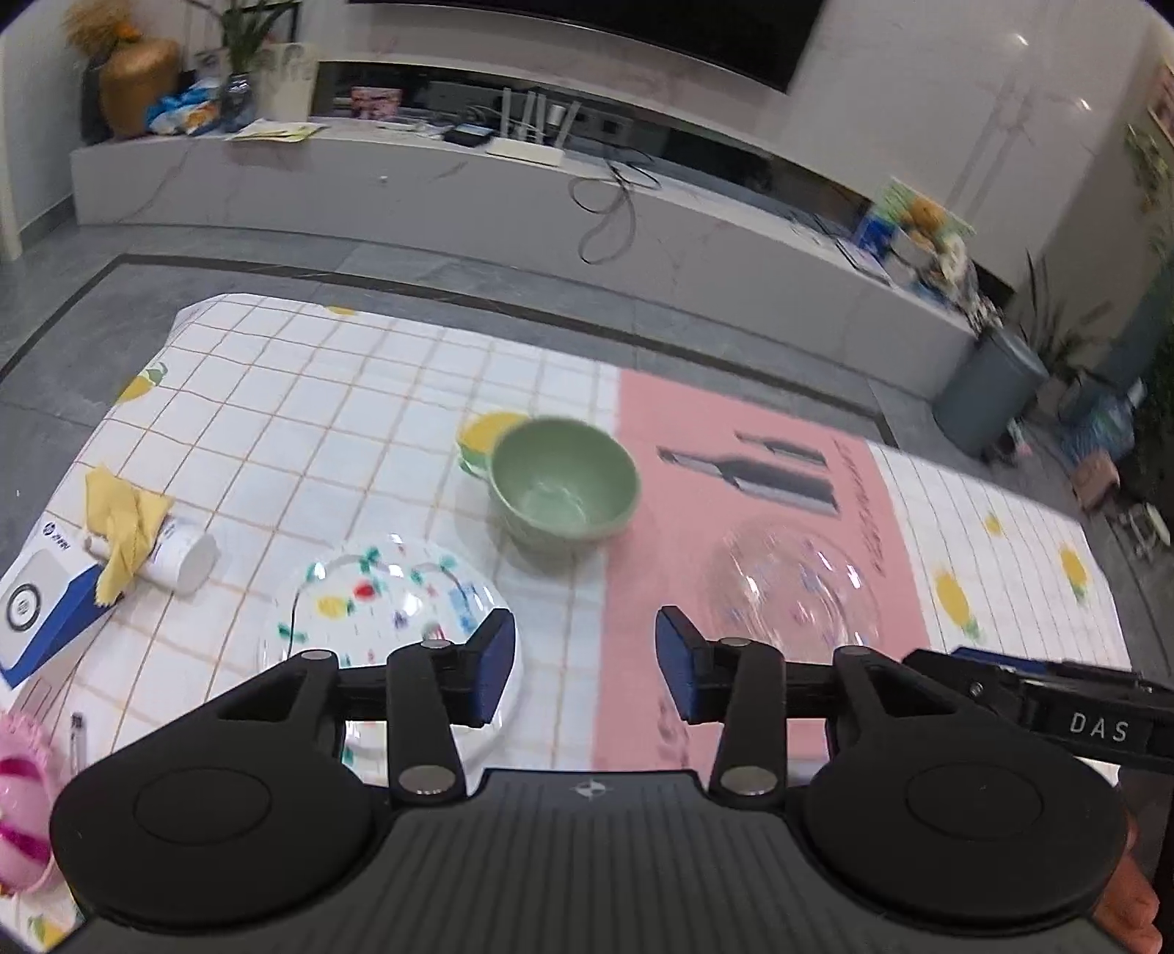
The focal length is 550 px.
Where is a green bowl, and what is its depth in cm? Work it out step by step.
Pixel: (564, 488)
Edge pixels: (489, 457), (636, 503)
Apparent size = √((636 - 489)² + (503 - 457)²) = 154 px
Real size ≈ 9.5 cm
Distance = focal length · real size / apparent size = 550 · 9.5 / 154 = 33.9 cm
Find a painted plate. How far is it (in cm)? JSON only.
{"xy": [381, 598], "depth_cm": 29.6}
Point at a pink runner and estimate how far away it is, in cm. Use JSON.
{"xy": [741, 470], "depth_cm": 45.8}
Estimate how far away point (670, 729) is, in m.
0.296
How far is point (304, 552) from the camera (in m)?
0.305
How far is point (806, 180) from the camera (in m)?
1.395
